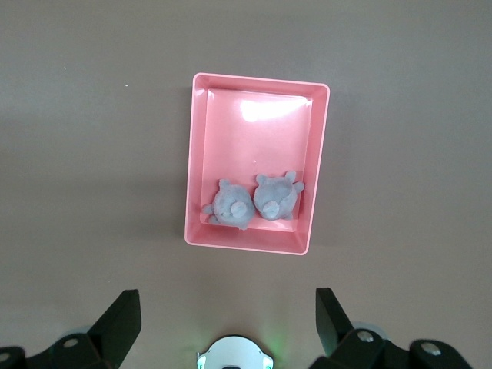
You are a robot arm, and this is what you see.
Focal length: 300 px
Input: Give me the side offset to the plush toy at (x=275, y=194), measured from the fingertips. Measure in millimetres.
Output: 69 millimetres to the right
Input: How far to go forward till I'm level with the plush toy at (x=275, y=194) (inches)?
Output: 16.8 inches
